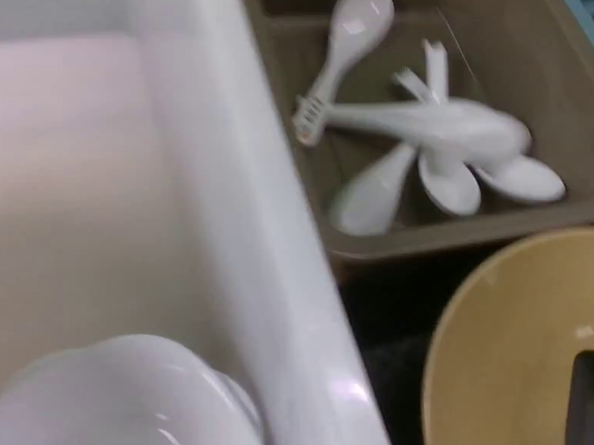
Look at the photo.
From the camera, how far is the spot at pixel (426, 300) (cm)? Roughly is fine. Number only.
42

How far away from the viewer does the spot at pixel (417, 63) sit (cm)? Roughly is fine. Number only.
53

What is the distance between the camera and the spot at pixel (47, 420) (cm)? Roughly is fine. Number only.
31

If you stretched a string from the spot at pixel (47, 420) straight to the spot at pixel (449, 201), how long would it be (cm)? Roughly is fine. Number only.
26

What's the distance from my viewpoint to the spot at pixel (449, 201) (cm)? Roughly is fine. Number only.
43

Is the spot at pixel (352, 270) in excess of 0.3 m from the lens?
yes

